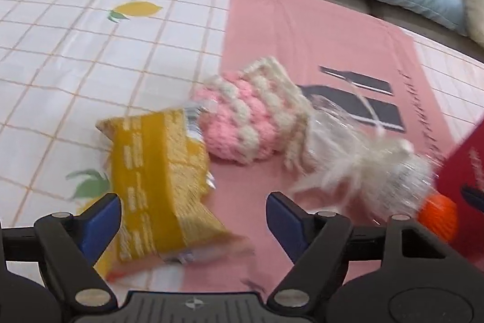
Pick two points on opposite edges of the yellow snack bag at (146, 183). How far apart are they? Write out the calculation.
Real size: about 9.3 cm
Endpoints: (129, 116), (166, 261)
Size in pixels = sqrt((166 - 129)^2 + (261 - 116)^2) = 150 px
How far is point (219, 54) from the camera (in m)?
0.35
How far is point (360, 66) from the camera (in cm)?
37.4
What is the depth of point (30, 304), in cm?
5.4
